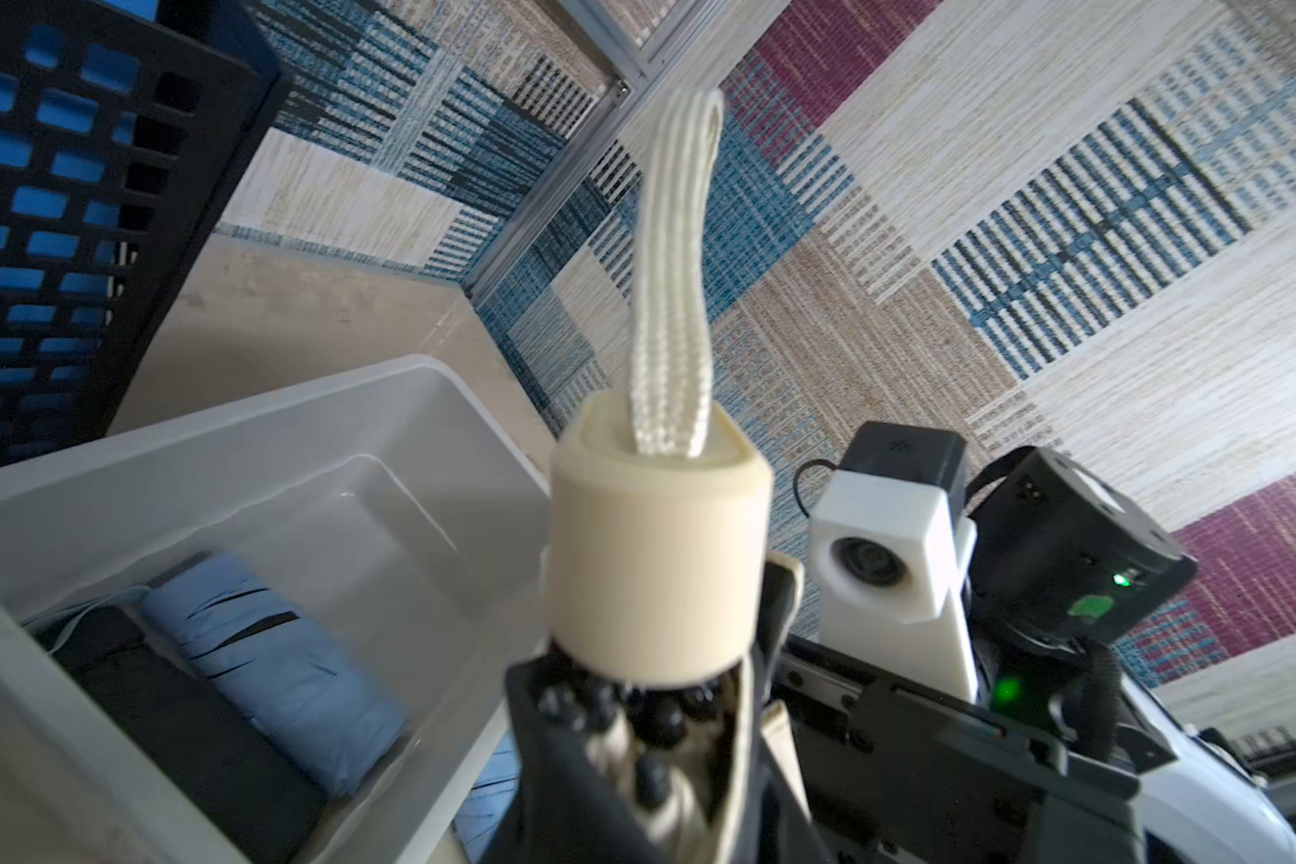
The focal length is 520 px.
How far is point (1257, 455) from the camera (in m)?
0.486
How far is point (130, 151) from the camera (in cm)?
20.7
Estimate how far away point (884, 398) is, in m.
0.618
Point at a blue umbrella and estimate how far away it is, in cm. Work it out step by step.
Location: (273, 658)
Edges: (175, 571), (379, 760)
Size in pixels = √((379 − 175)² + (760 − 571)²) = 278 px
Physical size ≈ 16.0 cm
Distance = focal length × physical size ÷ size in pixels = 520 × 16.0 ÷ 278 = 29.9 cm
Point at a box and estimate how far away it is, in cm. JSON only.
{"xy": [257, 455], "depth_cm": 31.9}
